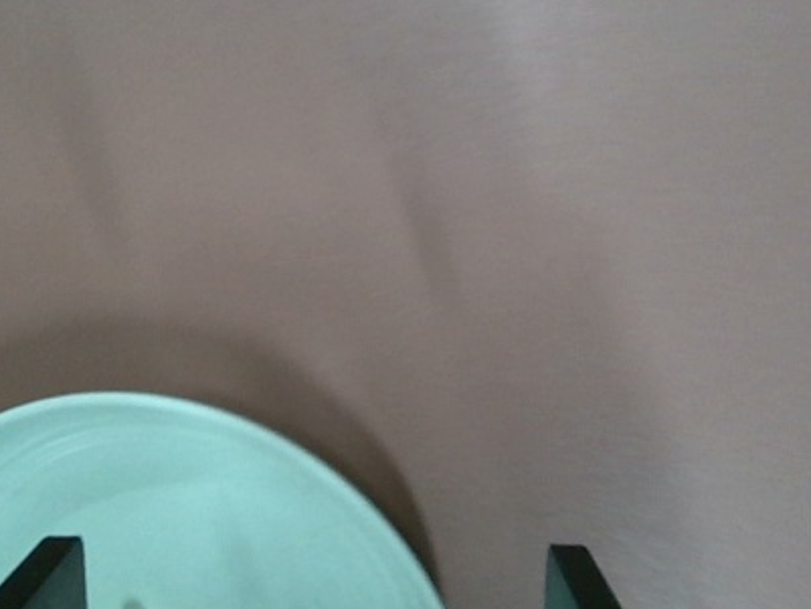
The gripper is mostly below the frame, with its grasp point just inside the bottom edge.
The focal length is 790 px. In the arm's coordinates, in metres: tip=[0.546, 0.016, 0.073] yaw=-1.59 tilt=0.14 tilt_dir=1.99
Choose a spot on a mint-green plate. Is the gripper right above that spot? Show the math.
Mint-green plate: pixel (219, 529)
Where the gripper would land: (353, 482)
Error right in the picture ≈ -0.047 m
Error up in the picture ≈ -0.028 m
Picture right, in the arm's axes = (cos(yaw), sin(yaw)) = (cos(-1.59), sin(-1.59)) = (-0.019, -1.000)
Picture up, in the arm's axes = (-sin(yaw), cos(yaw)) = (1.000, -0.019)
Move = error right · picture right + error up · picture up = -0.047 · (-0.019, -1.000) + (-0.028) · (1.000, -0.019) = (-0.027, 0.048) m
New position = tip + move = (0.546, 0.016) + (-0.027, 0.048) = (0.519, 0.064) m
Distance to move = √((-0.027)² + 0.048²) = 0.055 m
Lined up (within 0.02 m)? 0.055 ≥ 0.02, so no
